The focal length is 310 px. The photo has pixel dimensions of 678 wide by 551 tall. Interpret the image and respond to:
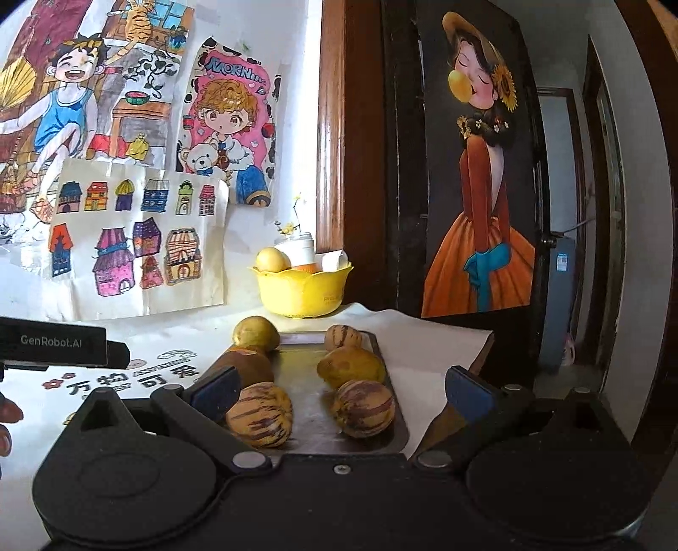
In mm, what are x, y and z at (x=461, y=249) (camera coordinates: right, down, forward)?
(394, -144, 997)

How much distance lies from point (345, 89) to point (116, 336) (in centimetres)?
73.8

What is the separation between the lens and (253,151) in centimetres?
64.7

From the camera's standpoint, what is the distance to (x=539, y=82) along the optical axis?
67.26 inches

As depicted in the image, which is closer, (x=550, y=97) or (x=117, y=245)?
(x=117, y=245)

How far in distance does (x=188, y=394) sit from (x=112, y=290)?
481 mm

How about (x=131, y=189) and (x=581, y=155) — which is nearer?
(x=131, y=189)

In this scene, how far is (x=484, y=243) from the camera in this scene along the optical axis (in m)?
1.033

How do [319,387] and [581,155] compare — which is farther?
[581,155]

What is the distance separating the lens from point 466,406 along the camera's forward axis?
103 millimetres

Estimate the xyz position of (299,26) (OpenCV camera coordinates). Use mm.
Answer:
(-126, -769, 667)

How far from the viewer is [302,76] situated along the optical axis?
2.328 ft

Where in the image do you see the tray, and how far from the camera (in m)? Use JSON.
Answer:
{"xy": [305, 382], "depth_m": 0.351}

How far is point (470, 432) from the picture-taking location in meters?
0.065

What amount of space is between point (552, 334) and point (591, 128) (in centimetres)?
155.6

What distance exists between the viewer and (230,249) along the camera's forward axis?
64.1 cm

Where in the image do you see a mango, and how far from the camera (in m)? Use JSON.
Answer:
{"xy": [352, 367], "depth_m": 0.291}

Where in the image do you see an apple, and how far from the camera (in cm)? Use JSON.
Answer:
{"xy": [271, 260], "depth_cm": 57.1}

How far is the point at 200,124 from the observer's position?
1.726ft

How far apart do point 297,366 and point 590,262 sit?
7.525 ft
